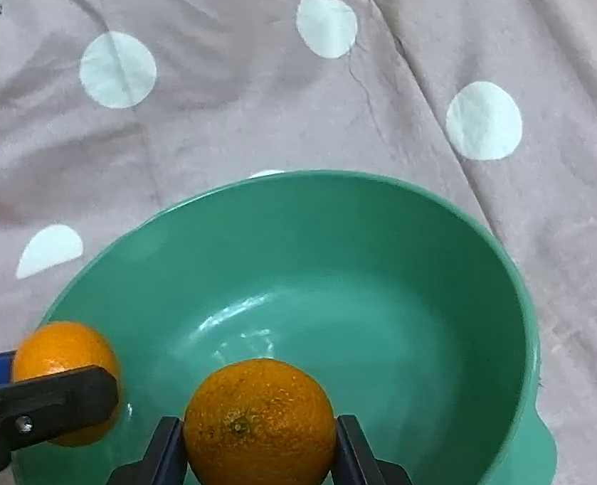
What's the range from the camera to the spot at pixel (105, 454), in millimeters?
165 millimeters
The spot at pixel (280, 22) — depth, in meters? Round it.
0.37 meters
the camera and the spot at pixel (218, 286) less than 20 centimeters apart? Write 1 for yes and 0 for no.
0
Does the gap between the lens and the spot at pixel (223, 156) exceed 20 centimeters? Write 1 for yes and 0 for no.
1
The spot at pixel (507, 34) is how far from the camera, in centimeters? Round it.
32 centimeters
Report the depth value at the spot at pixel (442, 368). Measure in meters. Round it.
0.20 meters
